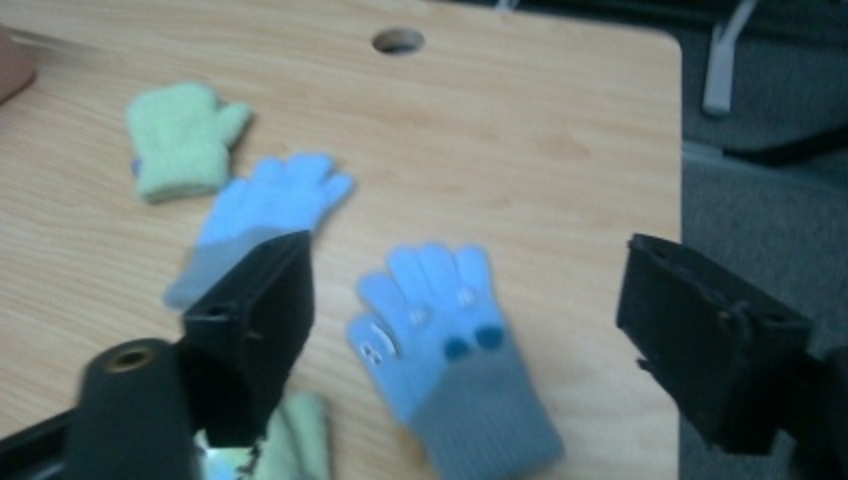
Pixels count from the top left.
<question>Do you know how wide the top green mitten seen at [187, 129] is?</question>
<answer>7.3 cm.</answer>
<question>Give the depth of the top green mitten seen at [187, 129] relative to the camera.</question>
<answer>31.0 cm.</answer>
<question>Please report the distance between the lens and the glove seen at [435, 345].</question>
<answer>21.8 cm.</answer>
